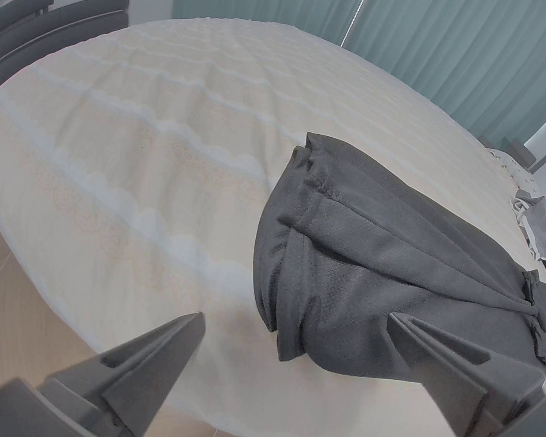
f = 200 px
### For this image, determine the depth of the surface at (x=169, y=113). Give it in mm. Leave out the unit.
160

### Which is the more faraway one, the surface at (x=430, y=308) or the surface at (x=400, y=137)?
surface at (x=400, y=137)

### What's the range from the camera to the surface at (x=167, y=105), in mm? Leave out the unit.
167

